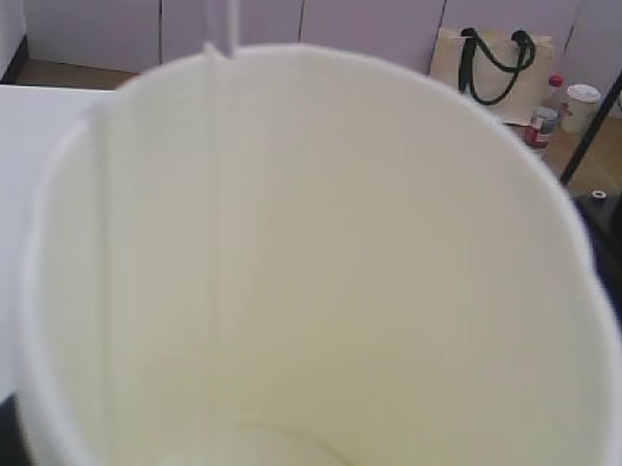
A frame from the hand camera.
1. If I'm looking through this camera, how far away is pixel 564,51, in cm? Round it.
223
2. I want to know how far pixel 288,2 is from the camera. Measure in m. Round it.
1.99
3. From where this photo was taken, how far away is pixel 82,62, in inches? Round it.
80
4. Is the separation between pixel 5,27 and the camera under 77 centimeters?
no
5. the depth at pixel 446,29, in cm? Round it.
213
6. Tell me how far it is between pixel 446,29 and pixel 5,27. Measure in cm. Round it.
123
